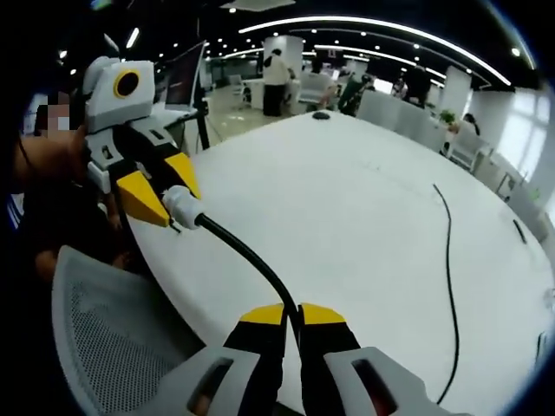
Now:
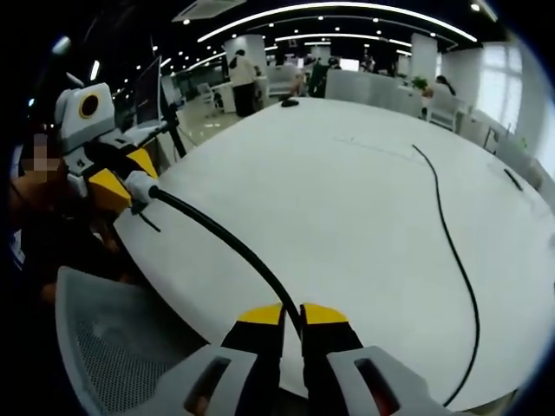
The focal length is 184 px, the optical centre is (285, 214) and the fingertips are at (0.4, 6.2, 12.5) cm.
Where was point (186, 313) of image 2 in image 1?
[188, 312]
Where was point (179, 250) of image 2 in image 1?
[192, 255]
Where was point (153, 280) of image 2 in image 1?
[161, 279]
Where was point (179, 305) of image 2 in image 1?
[182, 304]
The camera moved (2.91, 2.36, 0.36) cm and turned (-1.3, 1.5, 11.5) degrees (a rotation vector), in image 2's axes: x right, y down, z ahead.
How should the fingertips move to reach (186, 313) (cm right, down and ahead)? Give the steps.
In image 1: (188, 312)
Lens distortion: too large to triangulate
Depth by eye: about 20.3 cm
Right of the camera: about -13.8 cm
Down from the camera: about 13.8 cm
Offset = (right, down, depth) - fingertips = (-13.8, 13.8, 20.3) - (0.4, 6.2, 12.5) = (-14.2, 7.6, 7.8) cm
Between the fingers? no
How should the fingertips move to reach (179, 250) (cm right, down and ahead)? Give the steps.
In image 1: (192, 255)
Lens distortion: too large to triangulate
Depth by eye: about 27.9 cm
Right of the camera: about -18.7 cm
Down from the camera: about 6.3 cm
Offset = (right, down, depth) - fingertips = (-18.7, 6.3, 27.9) - (0.4, 6.2, 12.5) = (-19.1, 0.1, 15.4) cm
Between the fingers? no
